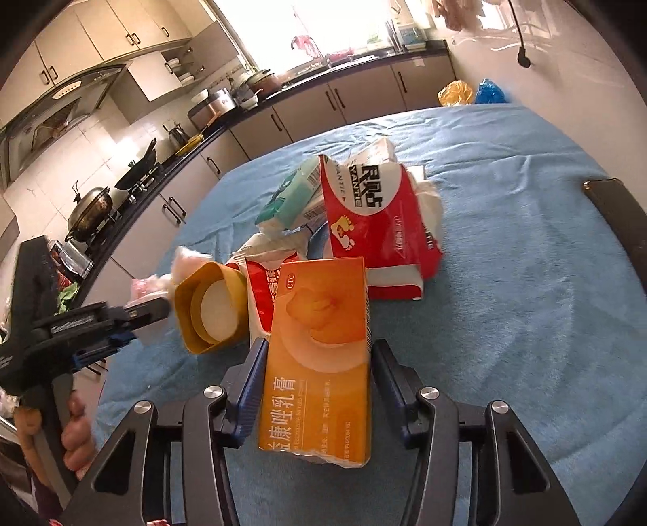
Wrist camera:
Input: What's the z-distance of the surface at [350, 444] from the camera? [inches] Digits only.
Output: 3.1
Input: quick check: the surface at [349, 209] or the surface at [176, 221] closer to cam?
Output: surface at [349, 209]
Input: From the camera's viewpoint, is the surface at [379, 170] closer in than the surface at [291, 407]? (yes/no)
Output: No
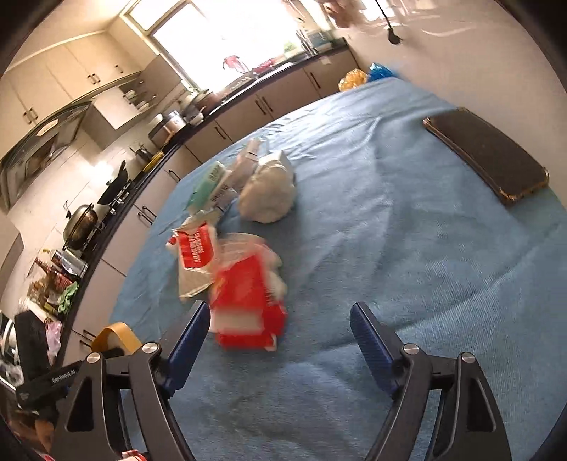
Input: What's the z-distance of the surface at [366, 188] from the camera? [inches] Digits only.
Output: 7.5
Input: quick check: the surface at [434, 234] or the surface at [239, 353] closer to cam?
Output: surface at [434, 234]
Input: From the camera's viewpoint, is the surface at [413, 143] closer in than the surface at [235, 408]? (yes/no)
Output: No
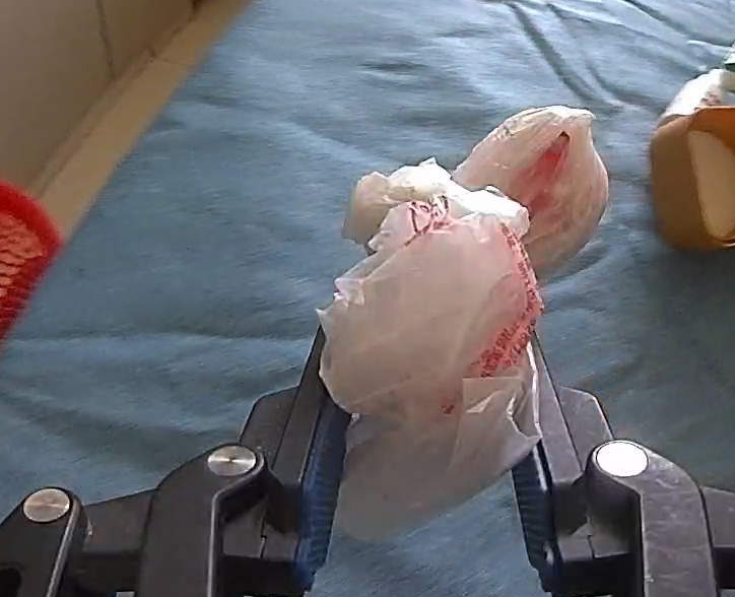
Input: What's the z-distance of the surface at [298, 340] from the camera? [inches] Digits only.
Output: 8.5
Input: quick check: the surface at [221, 311] or the surface at [234, 1] closer to cam?
Output: surface at [221, 311]
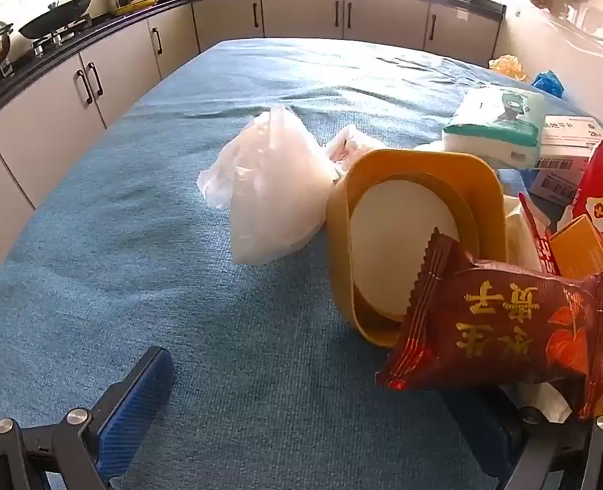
Input: What's the z-distance of the surface at [280, 34] from the camera? [inches] Digits only.
Output: 46.4
Input: quick check: the surface at [275, 23] or the surface at [176, 197] closer to cam?
Output: surface at [176, 197]
